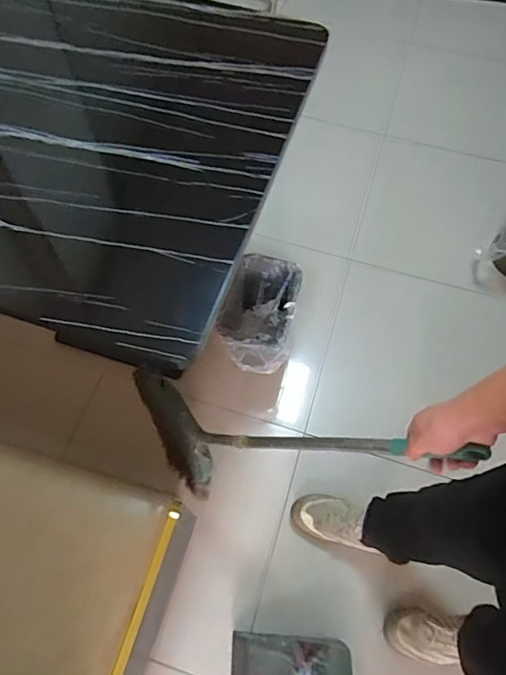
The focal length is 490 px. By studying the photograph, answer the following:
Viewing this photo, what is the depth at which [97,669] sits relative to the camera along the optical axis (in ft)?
2.737

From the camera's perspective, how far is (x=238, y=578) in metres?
1.256

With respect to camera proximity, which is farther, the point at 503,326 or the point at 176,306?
the point at 503,326

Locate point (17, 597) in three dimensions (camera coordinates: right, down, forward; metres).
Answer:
(-0.398, 0.437, 0.872)

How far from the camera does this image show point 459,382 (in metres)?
1.628

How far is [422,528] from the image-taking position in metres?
0.918

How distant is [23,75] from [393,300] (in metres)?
1.213

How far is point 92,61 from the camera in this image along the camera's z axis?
95.8 cm

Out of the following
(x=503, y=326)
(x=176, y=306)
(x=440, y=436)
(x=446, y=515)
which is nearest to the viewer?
(x=440, y=436)

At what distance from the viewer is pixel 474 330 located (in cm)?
160.5

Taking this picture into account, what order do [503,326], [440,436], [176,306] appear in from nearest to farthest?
1. [440,436]
2. [176,306]
3. [503,326]

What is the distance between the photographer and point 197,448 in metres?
1.077

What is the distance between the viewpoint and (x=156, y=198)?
80.0cm

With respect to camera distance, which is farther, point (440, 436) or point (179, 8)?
point (179, 8)

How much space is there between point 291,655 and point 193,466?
492 mm

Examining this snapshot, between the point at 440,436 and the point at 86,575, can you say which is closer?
the point at 440,436

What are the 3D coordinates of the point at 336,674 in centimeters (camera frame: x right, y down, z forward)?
(17.4, 69.0, 105.7)

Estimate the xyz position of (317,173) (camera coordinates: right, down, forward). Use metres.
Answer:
(0.281, -0.709, 2.079)

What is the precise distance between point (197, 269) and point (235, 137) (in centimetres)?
28.3

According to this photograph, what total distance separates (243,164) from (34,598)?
0.820 m

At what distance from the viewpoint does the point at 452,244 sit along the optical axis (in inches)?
85.83

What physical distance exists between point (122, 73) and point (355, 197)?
4.583 ft

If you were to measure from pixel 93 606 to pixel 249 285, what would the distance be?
82.9cm
